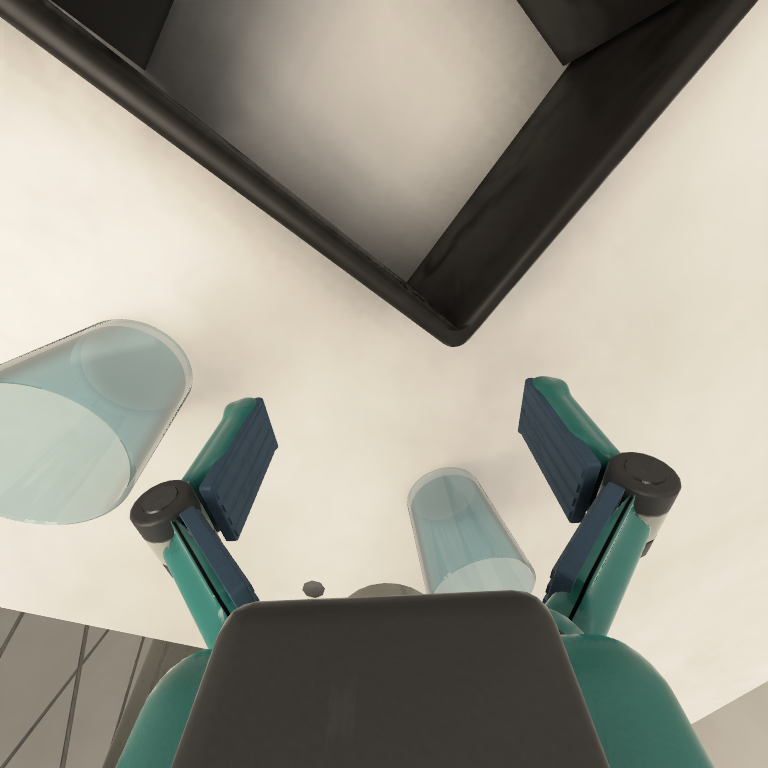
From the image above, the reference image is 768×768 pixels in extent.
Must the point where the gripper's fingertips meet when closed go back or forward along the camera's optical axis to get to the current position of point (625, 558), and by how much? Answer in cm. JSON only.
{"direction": "back", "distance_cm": 6.0}

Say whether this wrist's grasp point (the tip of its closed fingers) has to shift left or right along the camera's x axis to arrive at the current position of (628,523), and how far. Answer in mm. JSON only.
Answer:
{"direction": "right", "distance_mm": 52}

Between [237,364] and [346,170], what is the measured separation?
13.8 cm

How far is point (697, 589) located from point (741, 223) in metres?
0.483

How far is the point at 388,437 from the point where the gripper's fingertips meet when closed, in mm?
150

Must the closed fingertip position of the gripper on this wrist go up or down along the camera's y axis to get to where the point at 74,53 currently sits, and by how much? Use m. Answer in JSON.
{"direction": "up", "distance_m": 0.096}

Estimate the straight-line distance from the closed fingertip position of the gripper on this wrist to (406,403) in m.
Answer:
0.135

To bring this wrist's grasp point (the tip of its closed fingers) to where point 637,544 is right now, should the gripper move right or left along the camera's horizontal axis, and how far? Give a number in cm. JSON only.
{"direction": "right", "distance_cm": 5.4}

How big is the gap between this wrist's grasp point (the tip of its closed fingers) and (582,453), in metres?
0.065

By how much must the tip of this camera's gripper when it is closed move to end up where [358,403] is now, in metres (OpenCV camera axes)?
(-0.023, 0.004, 0.128)

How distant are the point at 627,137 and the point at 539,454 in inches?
4.37

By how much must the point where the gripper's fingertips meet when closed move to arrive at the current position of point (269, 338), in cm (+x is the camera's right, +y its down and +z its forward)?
(-8.0, -4.1, 9.6)

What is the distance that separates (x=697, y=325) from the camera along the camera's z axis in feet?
0.914

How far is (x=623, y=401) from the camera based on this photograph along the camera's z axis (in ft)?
0.993

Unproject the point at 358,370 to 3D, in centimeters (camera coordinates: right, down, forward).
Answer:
(-1.8, -1.0, 25.2)

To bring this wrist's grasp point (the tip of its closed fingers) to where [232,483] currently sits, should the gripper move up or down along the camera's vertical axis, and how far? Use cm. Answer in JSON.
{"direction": "down", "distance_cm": 1.9}

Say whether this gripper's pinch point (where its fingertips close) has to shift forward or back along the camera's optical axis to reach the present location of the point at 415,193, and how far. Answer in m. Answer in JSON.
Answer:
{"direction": "forward", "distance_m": 0.070}

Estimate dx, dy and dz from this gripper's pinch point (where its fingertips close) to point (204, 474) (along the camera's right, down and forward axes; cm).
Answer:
(-5.5, 1.5, -3.5)

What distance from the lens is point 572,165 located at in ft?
0.436

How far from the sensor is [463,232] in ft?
0.625
